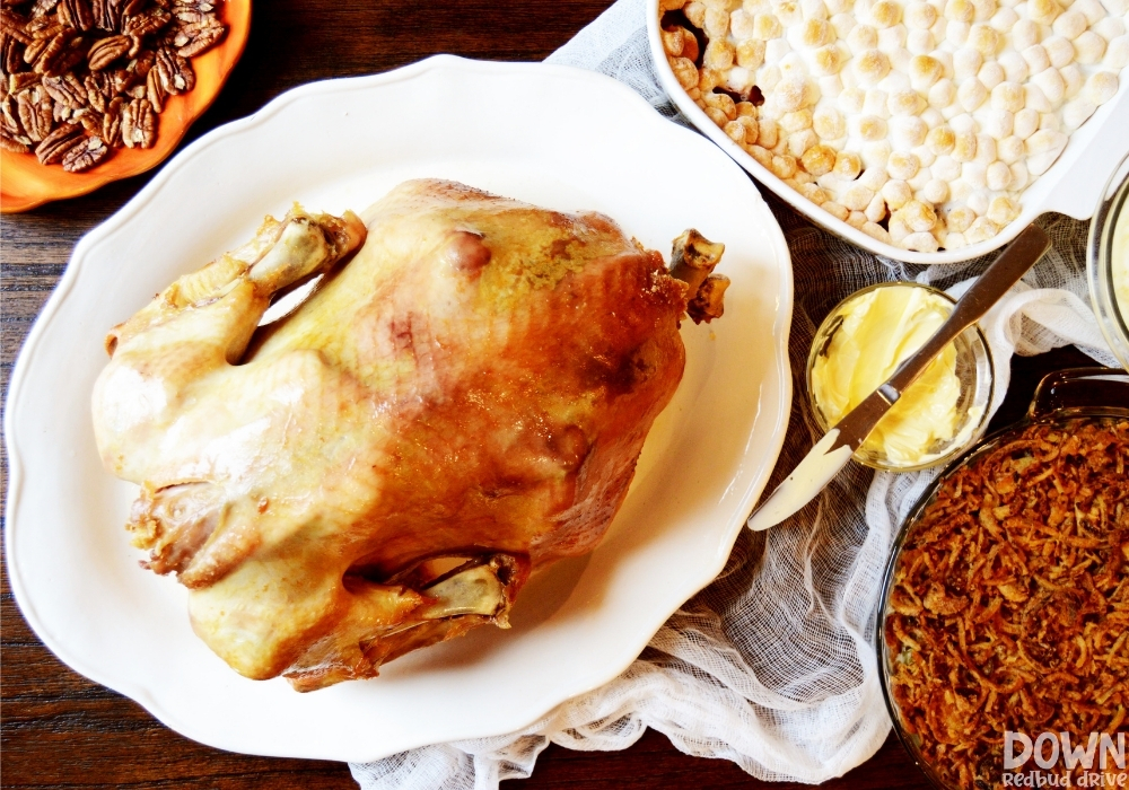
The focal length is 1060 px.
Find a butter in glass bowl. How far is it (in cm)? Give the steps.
Position in the image: (877, 357)
Opposite edges: (837, 307), (965, 445)
Size in pixels = √((965 - 837)² + (445 - 307)²) = 188 px
Real size ≈ 10.3 cm
Depth = focal length · real size / size in pixels = 1060 · 10.3 / 188 = 58.1 cm
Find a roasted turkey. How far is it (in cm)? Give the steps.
Position in the image: (391, 420)
Opposite edges: (133, 542), (716, 262)
Size in pixels = √((716 - 133)² + (542 - 262)²) = 647 px
Real size ≈ 28.6 cm
Depth = focal length · real size / size in pixels = 1060 · 28.6 / 647 = 46.9 cm
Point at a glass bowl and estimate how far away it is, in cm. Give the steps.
Position in the image: (965, 375)
Opposite edges: (816, 336), (986, 422)
Size in pixels = √((986 - 816)² + (422 - 336)²) = 191 px
Real size ≈ 10.3 cm
Depth = focal length · real size / size in pixels = 1060 · 10.3 / 191 = 57.2 cm
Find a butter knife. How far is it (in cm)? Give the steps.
Position in the image: (895, 385)
Opposite edges: (755, 529), (1042, 231)
Size in pixels = √((1042 - 755)² + (529 - 231)²) = 414 px
Real size ≈ 21.7 cm
Depth = focal length · real size / size in pixels = 1060 · 21.7 / 414 = 55.6 cm
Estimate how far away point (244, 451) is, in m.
0.46
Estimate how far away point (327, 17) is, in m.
0.62
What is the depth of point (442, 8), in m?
0.62
